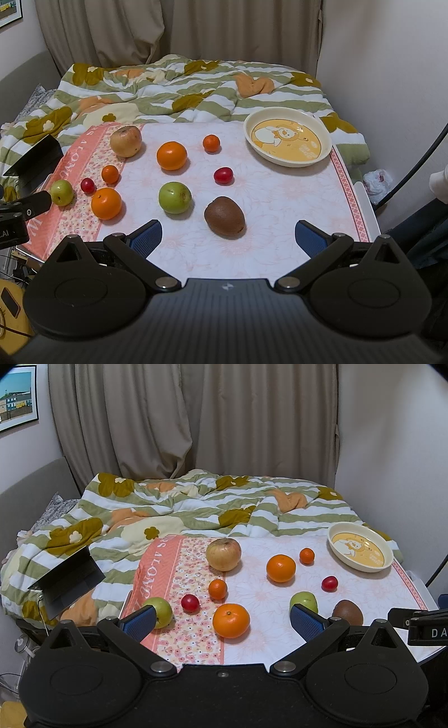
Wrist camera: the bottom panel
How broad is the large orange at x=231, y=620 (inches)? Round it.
Something like 2 in.
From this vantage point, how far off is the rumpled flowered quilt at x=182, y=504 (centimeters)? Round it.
Around 107 cm.
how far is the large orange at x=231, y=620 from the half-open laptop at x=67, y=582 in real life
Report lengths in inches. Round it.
approx 30 in
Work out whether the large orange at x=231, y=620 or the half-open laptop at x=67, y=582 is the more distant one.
I'd go with the half-open laptop.
